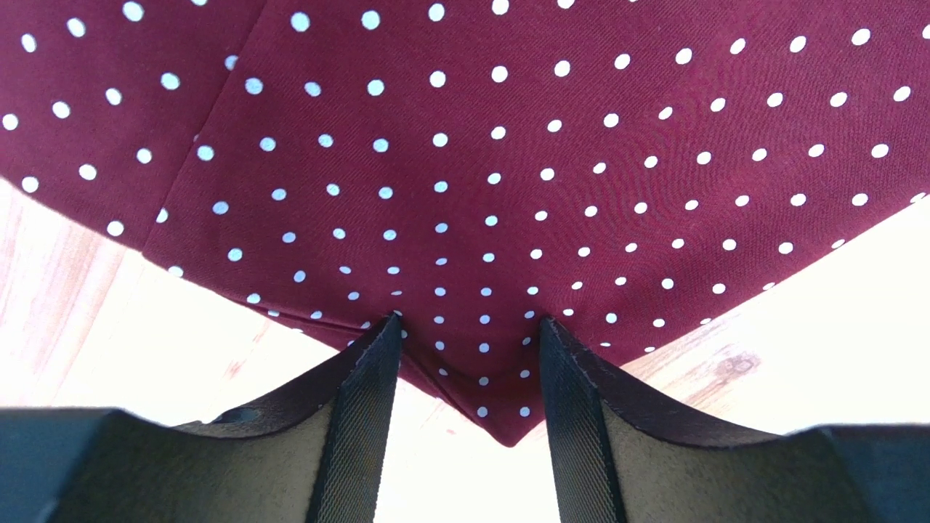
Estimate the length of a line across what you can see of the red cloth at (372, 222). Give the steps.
Real size ≈ 21.6 cm
Opposite edges: (81, 222), (876, 222)
Size in pixels = 876 − 81 = 795 px
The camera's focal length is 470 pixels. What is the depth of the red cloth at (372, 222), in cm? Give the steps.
Distance from the camera = focal length × real size / size in pixels = 470 × 21.6 / 795 = 12.8 cm
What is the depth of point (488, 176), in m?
0.121
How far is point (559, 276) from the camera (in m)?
0.136
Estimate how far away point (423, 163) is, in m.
0.120
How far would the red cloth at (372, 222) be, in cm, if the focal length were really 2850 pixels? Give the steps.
Distance from the camera = focal length × real size / size in pixels = 2850 × 21.6 / 795 = 77.4 cm
